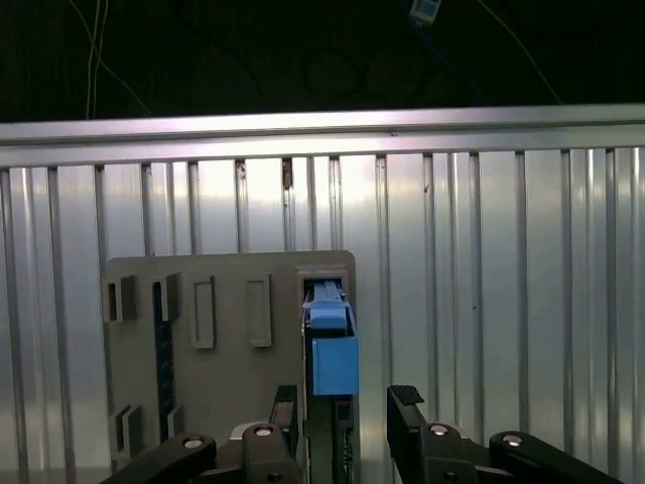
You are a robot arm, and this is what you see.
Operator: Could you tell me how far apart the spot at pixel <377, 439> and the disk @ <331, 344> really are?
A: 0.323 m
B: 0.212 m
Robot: B: 0.212 m
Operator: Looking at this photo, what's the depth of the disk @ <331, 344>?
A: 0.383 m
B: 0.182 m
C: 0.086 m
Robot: B: 0.182 m
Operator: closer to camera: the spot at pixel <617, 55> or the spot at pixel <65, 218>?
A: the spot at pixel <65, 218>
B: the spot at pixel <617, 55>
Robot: A: the spot at pixel <65, 218>
